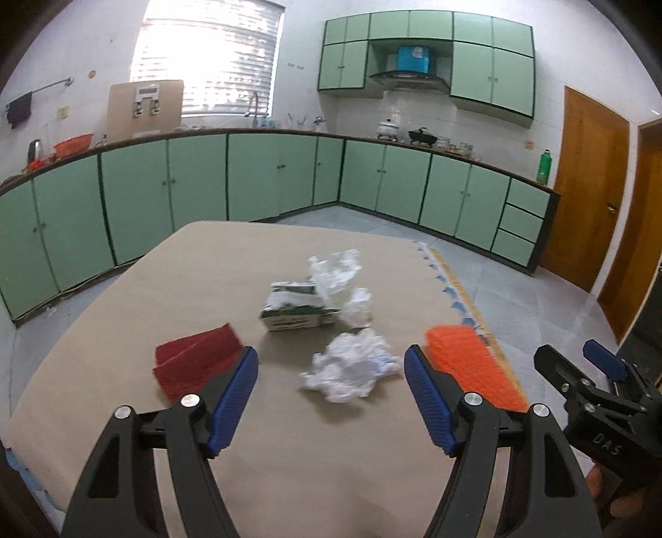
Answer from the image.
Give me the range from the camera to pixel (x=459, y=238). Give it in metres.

approximately 2.011 m

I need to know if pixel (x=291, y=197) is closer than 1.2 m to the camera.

no

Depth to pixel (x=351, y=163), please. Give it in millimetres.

approximately 2383 mm

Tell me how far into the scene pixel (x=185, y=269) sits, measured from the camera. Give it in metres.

approximately 0.338 m

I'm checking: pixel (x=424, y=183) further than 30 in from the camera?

yes

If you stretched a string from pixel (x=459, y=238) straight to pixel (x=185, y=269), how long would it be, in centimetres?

approximately 217.4 cm

